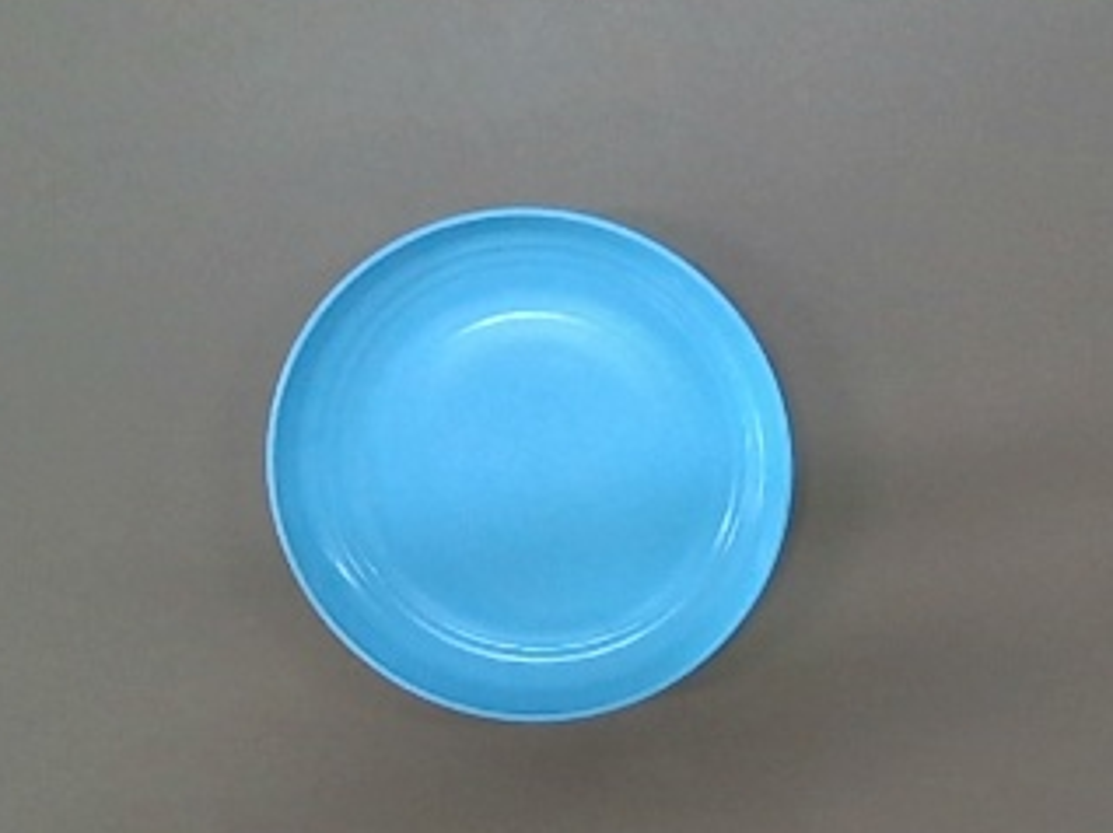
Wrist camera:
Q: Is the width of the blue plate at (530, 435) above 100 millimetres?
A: Yes
